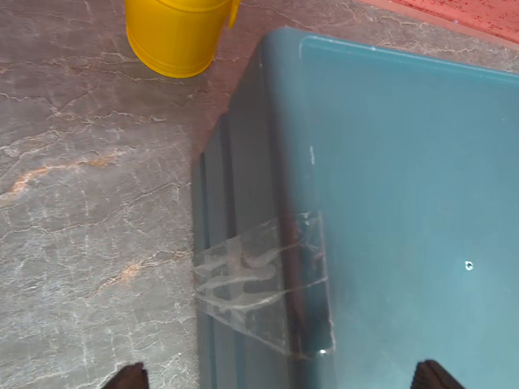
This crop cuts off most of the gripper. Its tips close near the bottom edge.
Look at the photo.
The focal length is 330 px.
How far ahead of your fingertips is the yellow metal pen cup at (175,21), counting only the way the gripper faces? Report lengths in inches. 9.4
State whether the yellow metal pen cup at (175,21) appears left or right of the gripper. left
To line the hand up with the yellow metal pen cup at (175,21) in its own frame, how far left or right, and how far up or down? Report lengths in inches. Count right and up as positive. -3.4, 3.4
